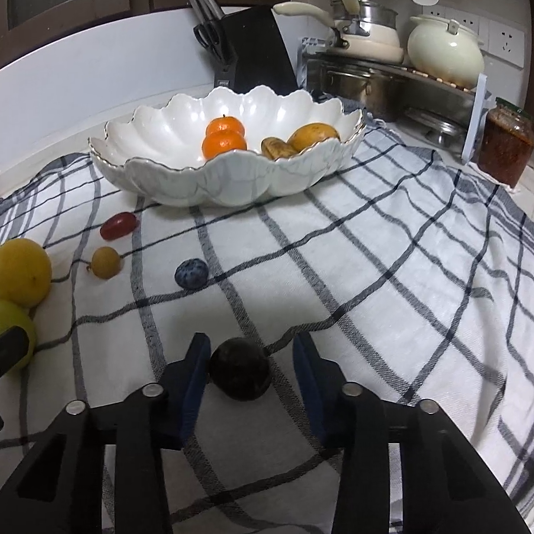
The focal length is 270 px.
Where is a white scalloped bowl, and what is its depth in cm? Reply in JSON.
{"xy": [161, 179], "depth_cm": 15.9}
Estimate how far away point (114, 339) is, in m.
0.14
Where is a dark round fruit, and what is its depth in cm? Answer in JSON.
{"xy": [239, 368], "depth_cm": 11.0}
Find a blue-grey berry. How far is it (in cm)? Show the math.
Position in the image: (191, 273)
Edges: (174, 274), (209, 274)
Size in pixels = 209 − 174 = 35 px
Real size ≈ 2.2 cm
Distance = focal length × real size ÷ size in pixels = 270 × 2.2 ÷ 35 = 17.0 cm
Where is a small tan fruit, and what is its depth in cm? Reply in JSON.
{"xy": [104, 262], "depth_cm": 16.8}
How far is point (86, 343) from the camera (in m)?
0.14
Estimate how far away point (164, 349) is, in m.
0.14
